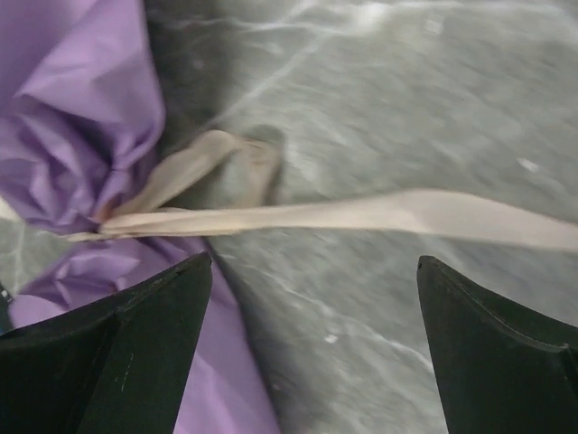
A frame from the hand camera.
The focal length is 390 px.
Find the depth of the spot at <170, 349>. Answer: 11.6 centimetres.
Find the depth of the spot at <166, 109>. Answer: 26.5 centimetres.
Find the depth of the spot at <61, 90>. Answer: 20.6 centimetres.
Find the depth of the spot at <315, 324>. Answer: 25.3 centimetres.
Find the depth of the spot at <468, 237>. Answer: 19.1 centimetres.
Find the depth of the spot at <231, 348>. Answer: 24.8 centimetres.
